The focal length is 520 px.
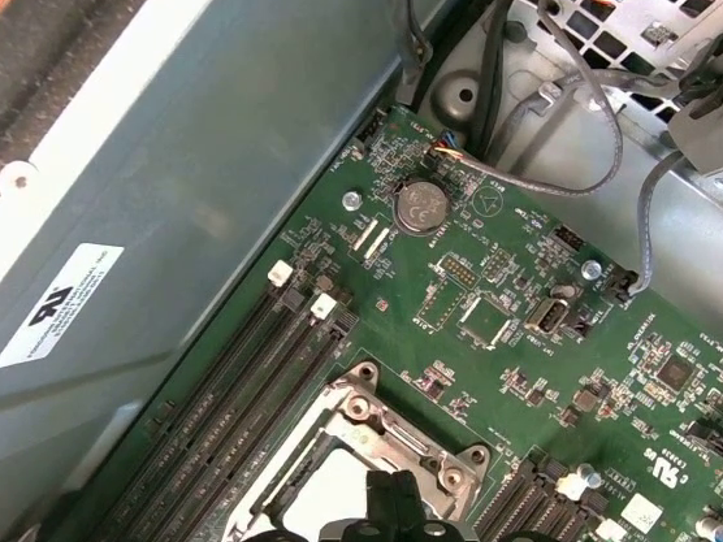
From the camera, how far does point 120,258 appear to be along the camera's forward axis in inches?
4.42

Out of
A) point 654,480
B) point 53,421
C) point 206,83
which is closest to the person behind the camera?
point 206,83

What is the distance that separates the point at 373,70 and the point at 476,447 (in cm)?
15.1

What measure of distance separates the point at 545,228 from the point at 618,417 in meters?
0.082

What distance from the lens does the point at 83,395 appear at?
0.479ft

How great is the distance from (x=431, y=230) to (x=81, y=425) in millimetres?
145

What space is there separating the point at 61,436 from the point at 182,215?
94mm

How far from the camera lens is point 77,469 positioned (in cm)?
20.0

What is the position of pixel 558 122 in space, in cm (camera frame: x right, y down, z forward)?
(8.7, -6.5, 22.8)

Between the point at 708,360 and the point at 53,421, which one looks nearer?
the point at 53,421

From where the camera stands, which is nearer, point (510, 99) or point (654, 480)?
point (654, 480)

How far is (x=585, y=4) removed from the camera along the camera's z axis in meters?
0.190

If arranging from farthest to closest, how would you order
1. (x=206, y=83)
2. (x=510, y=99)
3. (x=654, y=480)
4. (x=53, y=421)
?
(x=510, y=99) > (x=654, y=480) > (x=53, y=421) > (x=206, y=83)

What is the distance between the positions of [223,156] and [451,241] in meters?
0.111

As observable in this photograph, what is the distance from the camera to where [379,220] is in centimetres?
21.1

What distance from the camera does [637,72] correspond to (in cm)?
20.1

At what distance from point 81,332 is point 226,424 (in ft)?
0.331

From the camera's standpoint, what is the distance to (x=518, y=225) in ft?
0.690

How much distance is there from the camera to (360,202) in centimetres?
21.1

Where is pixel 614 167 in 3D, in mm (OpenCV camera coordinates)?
(93, -38, 188)

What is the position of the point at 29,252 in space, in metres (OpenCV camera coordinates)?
(-0.042, -0.002, 0.064)

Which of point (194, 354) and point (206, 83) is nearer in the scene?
point (206, 83)

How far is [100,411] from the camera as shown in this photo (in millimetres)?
169
